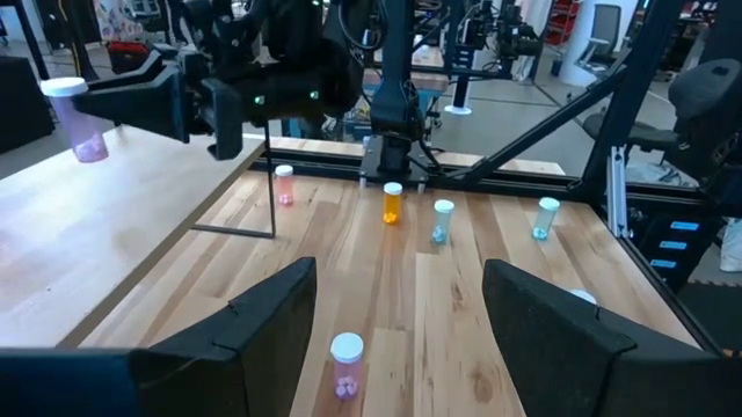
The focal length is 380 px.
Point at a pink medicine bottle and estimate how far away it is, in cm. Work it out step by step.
Pixel: (284, 169)
Edge pixels: (284, 165), (284, 204)
Apparent span = 204 − 165 = 39 px
Physical span ≈ 6.6 cm
Depth = focal length × physical span ÷ apparent span = 380 × 6.6 ÷ 39 = 64.3 cm
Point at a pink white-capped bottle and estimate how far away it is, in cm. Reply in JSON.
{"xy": [346, 348], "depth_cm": 31.7}
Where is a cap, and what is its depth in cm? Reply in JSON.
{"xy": [392, 187], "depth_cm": 58.4}
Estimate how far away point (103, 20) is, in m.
4.199
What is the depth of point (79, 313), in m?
0.220
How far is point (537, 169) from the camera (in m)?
0.779
